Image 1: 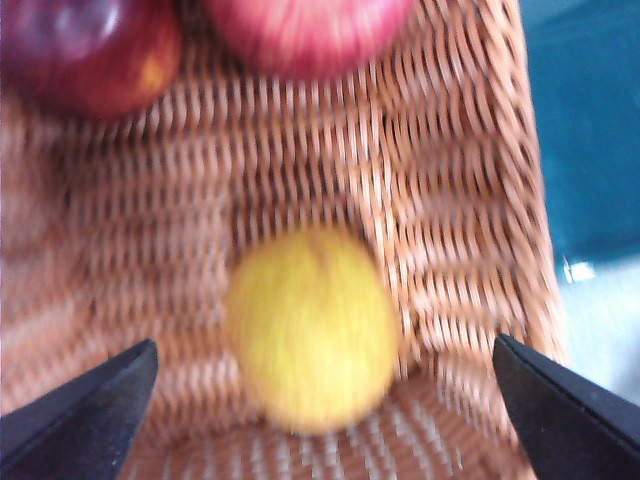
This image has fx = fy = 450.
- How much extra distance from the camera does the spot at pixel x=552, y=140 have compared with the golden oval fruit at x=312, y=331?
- Approximately 62 millimeters
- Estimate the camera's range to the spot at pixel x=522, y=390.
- Approximately 106 millimeters
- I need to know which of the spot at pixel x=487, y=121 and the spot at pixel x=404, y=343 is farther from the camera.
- The spot at pixel x=404, y=343
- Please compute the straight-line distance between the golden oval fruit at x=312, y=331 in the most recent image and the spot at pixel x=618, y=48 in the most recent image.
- Approximately 192 millimeters
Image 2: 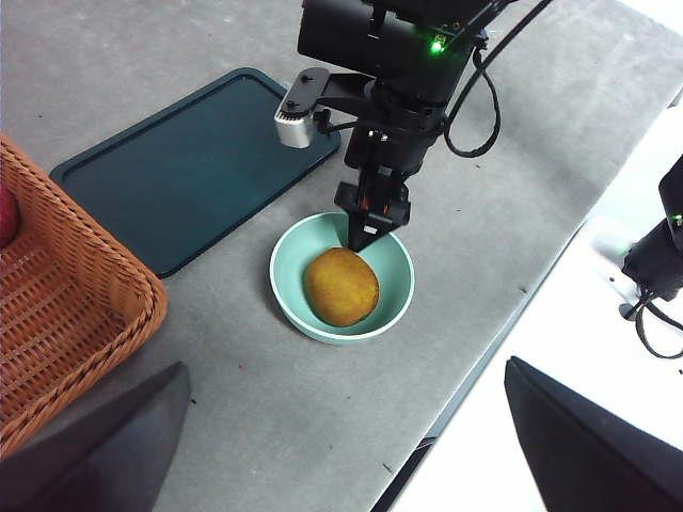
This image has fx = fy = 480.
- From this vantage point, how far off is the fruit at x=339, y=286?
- Approximately 407 millimeters
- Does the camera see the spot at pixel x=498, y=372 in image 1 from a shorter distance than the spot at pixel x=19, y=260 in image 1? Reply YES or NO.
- YES
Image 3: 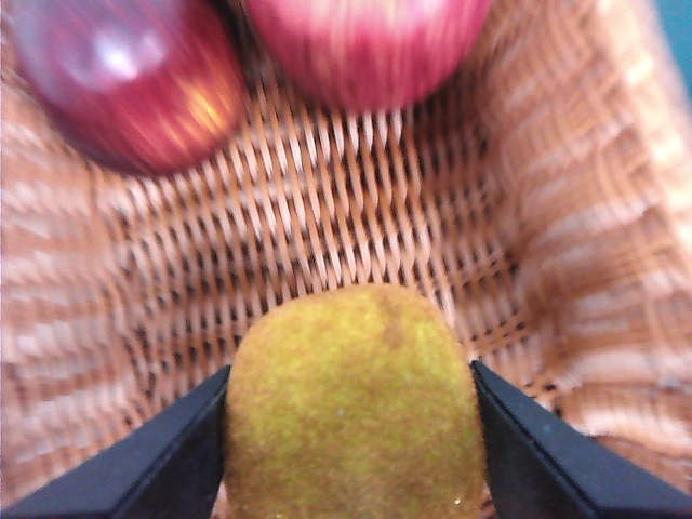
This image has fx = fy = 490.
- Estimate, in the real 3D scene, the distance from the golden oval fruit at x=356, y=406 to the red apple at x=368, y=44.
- Approximately 83 millimeters
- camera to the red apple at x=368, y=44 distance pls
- Approximately 118 millimeters
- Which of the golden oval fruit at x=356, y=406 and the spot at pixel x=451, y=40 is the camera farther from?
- The spot at pixel x=451, y=40
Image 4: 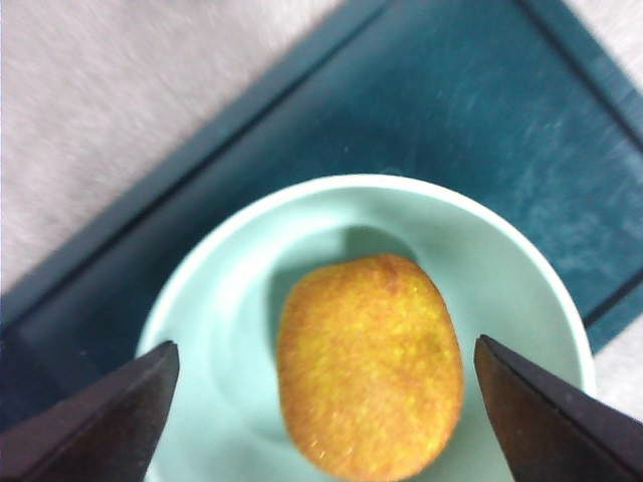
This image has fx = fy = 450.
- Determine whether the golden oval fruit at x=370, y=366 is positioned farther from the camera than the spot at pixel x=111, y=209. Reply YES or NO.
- NO
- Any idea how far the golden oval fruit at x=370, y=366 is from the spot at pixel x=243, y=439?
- Approximately 74 millimeters
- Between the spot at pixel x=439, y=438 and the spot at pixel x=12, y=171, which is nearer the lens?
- The spot at pixel x=439, y=438
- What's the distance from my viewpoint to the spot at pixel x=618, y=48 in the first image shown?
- Approximately 208 millimeters
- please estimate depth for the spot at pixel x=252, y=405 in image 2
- Approximately 383 millimeters
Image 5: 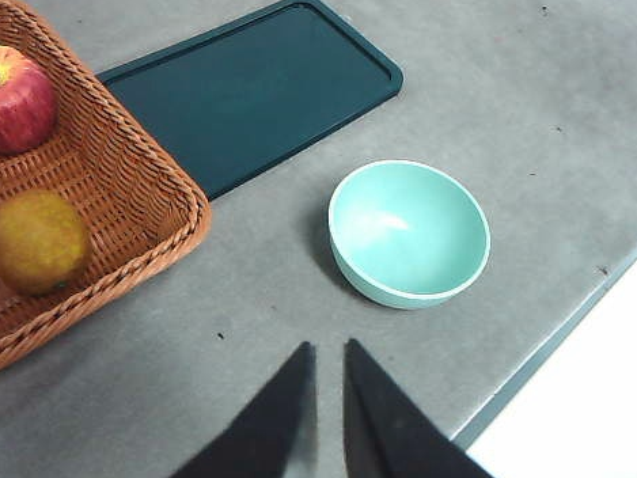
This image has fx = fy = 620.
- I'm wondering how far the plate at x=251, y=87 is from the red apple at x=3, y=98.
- Approximately 214 millimeters
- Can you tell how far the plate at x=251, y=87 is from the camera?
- Approximately 569 millimeters
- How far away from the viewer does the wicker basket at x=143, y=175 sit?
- Approximately 441 millimeters
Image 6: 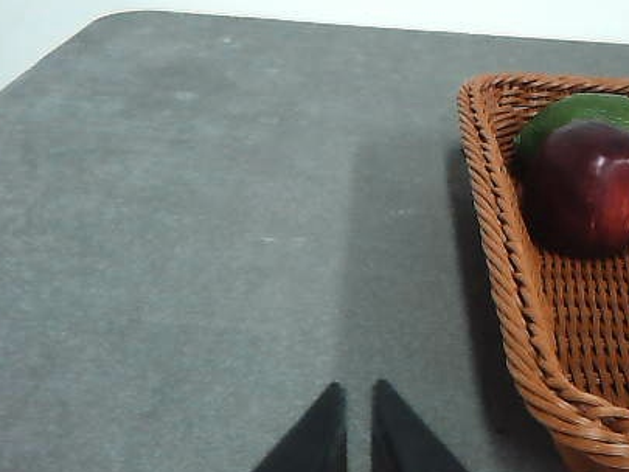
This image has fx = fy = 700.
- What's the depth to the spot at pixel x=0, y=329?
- Approximately 312 millimeters
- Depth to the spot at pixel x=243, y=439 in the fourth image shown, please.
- Approximately 174 millimeters
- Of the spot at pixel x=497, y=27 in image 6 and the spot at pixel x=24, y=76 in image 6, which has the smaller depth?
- The spot at pixel x=24, y=76 in image 6
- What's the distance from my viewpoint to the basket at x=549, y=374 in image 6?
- Approximately 205 millimeters
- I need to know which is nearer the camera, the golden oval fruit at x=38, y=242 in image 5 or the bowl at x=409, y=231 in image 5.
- The golden oval fruit
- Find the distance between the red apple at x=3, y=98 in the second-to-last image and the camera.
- Approximately 428 millimeters
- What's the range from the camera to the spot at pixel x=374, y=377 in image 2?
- Approximately 411 millimeters
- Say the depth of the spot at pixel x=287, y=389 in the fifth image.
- Approximately 101 millimeters
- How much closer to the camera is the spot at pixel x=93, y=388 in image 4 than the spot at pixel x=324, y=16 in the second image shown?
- 204 millimeters
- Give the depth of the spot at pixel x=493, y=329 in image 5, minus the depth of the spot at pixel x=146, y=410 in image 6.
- 197 millimeters
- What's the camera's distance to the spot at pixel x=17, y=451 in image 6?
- Approximately 258 millimeters
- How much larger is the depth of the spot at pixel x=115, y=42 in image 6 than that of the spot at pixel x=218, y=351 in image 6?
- Approximately 335 millimeters
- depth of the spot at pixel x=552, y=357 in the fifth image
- Approximately 468 millimeters
